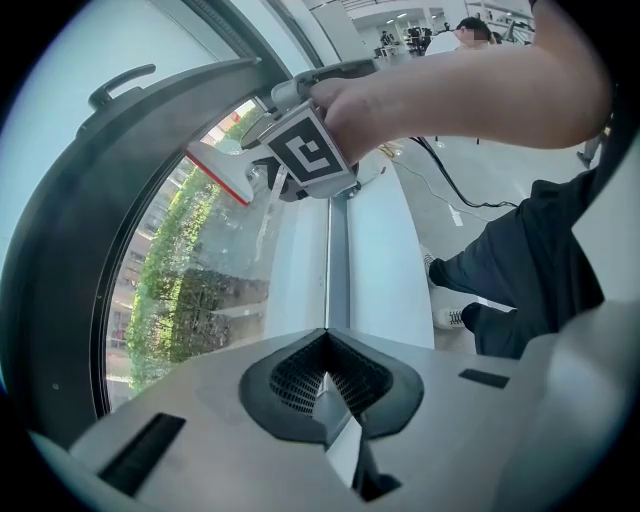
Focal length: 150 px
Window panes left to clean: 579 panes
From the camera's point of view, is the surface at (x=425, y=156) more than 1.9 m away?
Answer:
no
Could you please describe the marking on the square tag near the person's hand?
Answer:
Black and white blocky pattern
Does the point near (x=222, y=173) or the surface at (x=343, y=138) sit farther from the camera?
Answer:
The point near (x=222, y=173), I'd say.
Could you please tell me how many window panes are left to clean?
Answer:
There are 579 panes left to clean.
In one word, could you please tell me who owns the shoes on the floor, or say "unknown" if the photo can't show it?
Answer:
Unknown
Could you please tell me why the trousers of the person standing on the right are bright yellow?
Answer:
The trousers aren't bright yellow; they are dark, close to black.
